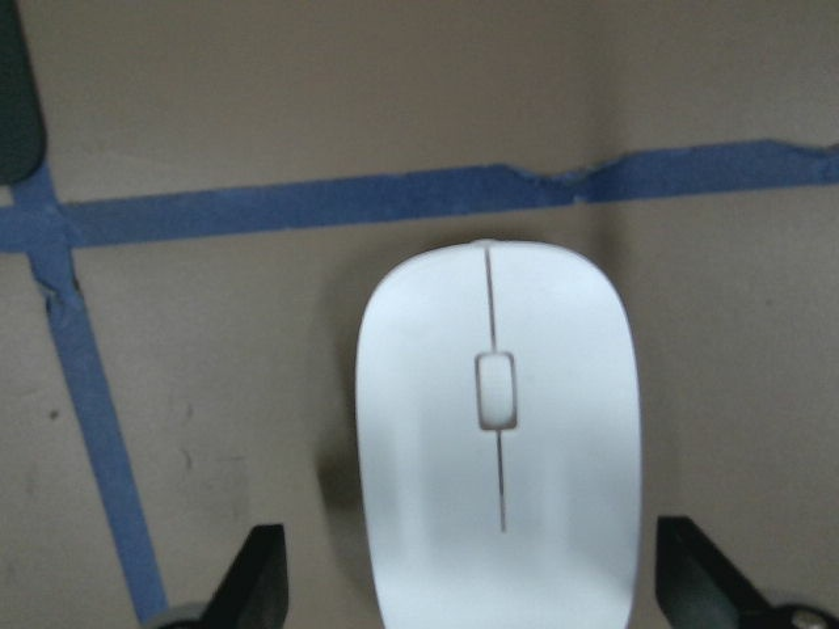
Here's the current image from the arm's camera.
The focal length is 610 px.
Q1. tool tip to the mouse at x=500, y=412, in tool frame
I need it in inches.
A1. 0.1 right, 1.7 up and 1.4 back

